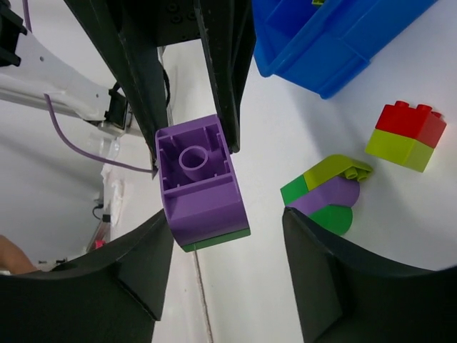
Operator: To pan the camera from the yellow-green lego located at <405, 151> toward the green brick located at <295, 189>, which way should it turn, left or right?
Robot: Left.
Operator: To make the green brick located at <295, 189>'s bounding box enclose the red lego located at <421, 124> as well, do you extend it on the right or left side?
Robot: Right.
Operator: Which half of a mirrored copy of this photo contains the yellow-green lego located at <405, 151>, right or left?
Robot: Left.
